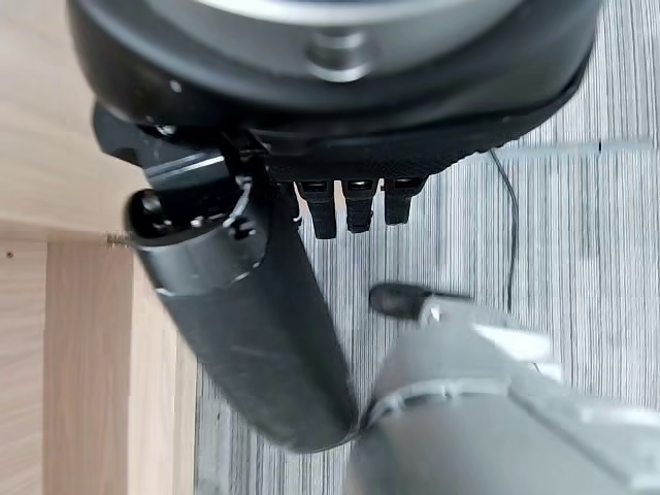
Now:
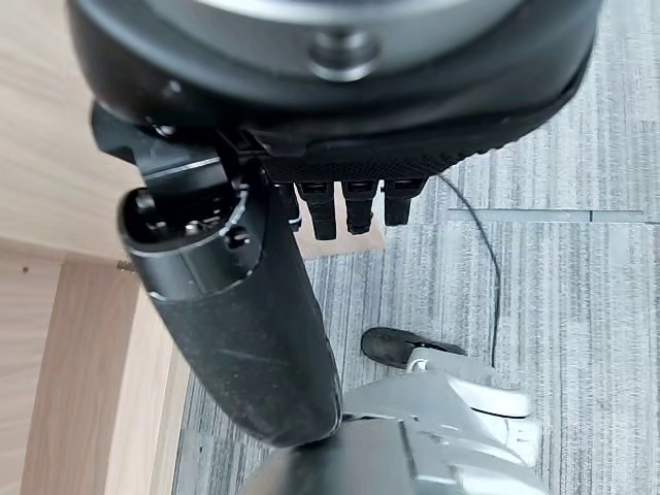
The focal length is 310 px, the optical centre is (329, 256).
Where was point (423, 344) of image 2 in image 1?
[433, 295]
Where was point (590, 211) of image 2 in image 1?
[599, 142]
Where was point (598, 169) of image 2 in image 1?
[607, 98]
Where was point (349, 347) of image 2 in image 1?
[357, 305]
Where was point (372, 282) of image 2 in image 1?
[376, 237]
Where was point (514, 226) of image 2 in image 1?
[521, 164]
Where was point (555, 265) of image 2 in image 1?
[564, 202]
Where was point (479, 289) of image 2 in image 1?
[486, 234]
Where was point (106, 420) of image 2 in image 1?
[119, 397]
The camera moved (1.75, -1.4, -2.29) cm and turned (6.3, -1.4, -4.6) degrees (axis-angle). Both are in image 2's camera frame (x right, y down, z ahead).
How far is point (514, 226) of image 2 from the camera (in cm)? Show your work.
Match in image 1: (521, 164)
Lens distortion: small
Without the rotation = (521, 164) rotated by (-6.3, 1.4, 4.6) degrees = (532, 215)
Shift in x = 532 - 514 = 18 px
Pixels from centre = 532 - 329 = 203 px
Depth = (focal length · move right - pixels from centre · move ahead) / shift = (310 · 1.75 - 203 · (-2.29)) / 18 = (542.5 - (-464.87)) / 18 = 1007.37 / 18 = 56.0 cm
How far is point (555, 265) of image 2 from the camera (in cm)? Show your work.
Match in image 1: (564, 202)
Lens distortion: small
Without the rotation = (564, 202) rotated by (-6.3, 1.4, 4.6) degrees = (576, 255)
Shift in x = 576 - 555 = 21 px
Pixels from centre = 576 - 329 = 247 px
Depth = (focal length · move right - pixels from centre · move ahead) / shift = (310 · 1.75 - 247 · (-2.29)) / 21 = (542.5 - (-565.63)) / 21 = 1108.13 / 21 = 52.8 cm
